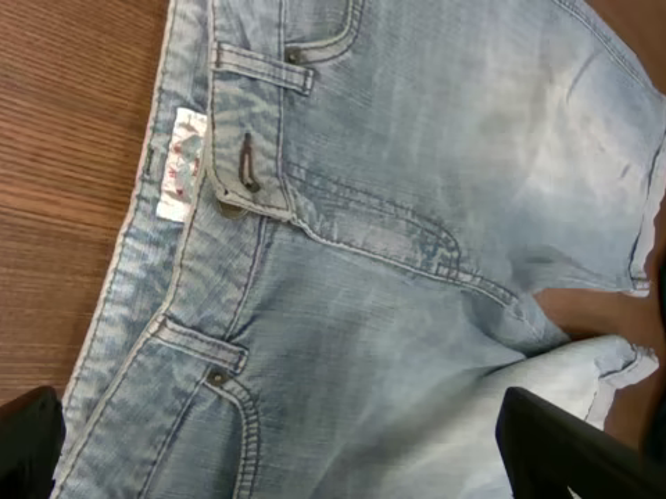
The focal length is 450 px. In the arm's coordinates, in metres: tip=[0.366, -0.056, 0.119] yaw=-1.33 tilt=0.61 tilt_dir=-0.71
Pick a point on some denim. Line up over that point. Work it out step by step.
Denim: pixel (321, 327)
Going straight down, the gripper lands at: (139, 292)
Gap right in the picture ≈ 0.105 m
Gap up in the picture ≈ -0.032 m
Picture right, in the arm's axes = (cos(yaw), sin(yaw)) = (cos(-1.33), sin(-1.33)) = (0.238, -0.971)
Picture up, in the arm's axes = (-sin(yaw), cos(yaw)) = (0.971, 0.238)
Move = gap right · picture right + gap up · picture up = 0.105 · (0.238, -0.971) + (-0.032) · (0.971, 0.238) = (-0.006, -0.110) m
Target = tip + move = (0.366, -0.056) + (-0.006, -0.110) = (0.360, -0.166) m
Length of the move = √((-0.006)² + (-0.110)²) = 0.110 m
Lined up before the move (within 0.02 m)? 0.110 ≥ 0.02, so no
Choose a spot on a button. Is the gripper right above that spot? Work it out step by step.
Button: pixel (217, 379)
Going straight down, the gripper lands at: (139, 292)
Gap right in the picture ≈ 0.038 m
Gap up in the picture ≈ -0.051 m
Picture right, in the arm's axes = (cos(yaw), sin(yaw)) = (cos(-1.33), sin(-1.33)) = (0.238, -0.971)
Picture up, in the arm's axes = (-sin(yaw), cos(yaw)) = (0.971, 0.238)
Move = gap right · picture right + gap up · picture up = 0.038 · (0.238, -0.971) + (-0.051) · (0.971, 0.238) = (-0.040, -0.049) m
Target = tip + move = (0.366, -0.056) + (-0.040, -0.049) = (0.326, -0.105) m
Length of the move = √((-0.040)² + (-0.049)²) = 0.063 m
Lined up (within 0.02 m)? 0.063 ≥ 0.02, so no
